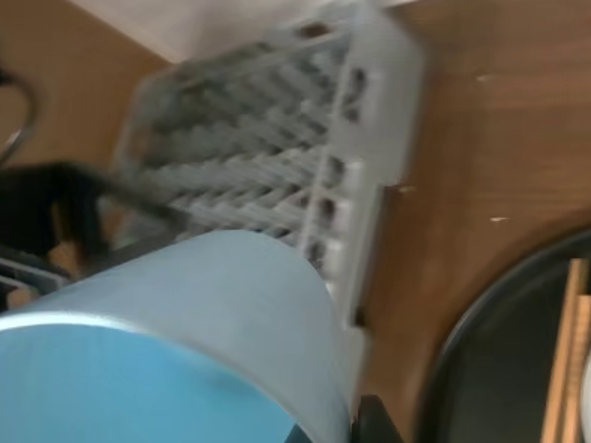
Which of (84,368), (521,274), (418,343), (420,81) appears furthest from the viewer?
(420,81)

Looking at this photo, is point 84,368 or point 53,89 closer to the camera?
point 84,368

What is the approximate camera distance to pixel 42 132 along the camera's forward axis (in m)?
0.859

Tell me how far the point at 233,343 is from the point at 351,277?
393 millimetres

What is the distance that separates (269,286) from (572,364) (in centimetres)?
31.7

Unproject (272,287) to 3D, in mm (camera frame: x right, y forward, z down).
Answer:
(-4, 97, 13)

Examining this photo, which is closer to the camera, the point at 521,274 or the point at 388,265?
the point at 521,274

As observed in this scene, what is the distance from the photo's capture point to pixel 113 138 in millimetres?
929

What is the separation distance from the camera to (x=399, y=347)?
44.1 centimetres

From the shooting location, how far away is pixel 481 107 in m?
0.457

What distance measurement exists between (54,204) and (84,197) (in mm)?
16

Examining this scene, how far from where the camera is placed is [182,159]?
71.2 centimetres

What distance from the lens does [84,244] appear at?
270mm

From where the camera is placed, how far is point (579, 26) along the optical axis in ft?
1.339

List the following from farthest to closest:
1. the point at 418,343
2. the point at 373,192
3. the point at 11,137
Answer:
the point at 11,137 > the point at 373,192 > the point at 418,343

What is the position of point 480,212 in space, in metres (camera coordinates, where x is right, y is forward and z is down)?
(0.166, 0.424, -0.008)

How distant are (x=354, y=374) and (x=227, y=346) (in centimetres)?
41.8

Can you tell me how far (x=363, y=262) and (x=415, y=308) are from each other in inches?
2.72

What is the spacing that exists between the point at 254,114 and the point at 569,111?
0.375 meters

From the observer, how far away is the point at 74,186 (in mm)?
269

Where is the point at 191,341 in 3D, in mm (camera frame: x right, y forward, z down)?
(-13, 64, 15)

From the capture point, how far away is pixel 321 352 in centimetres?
8.8

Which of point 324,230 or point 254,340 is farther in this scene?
point 324,230
